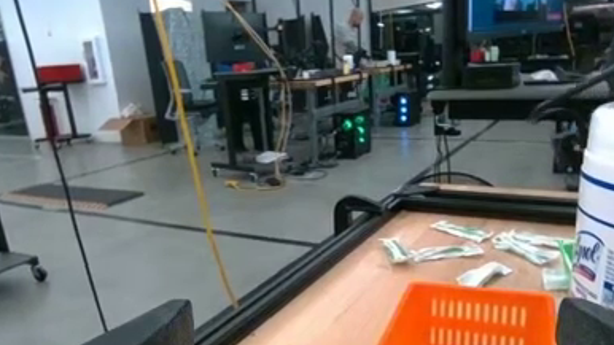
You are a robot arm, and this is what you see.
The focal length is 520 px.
You point straight at the orange tray @ [465, 321] after moving 4 inches to the right and 6 inches down.
The gripper's remaining advance to be level with the orange tray @ [465, 321] is 10 inches.
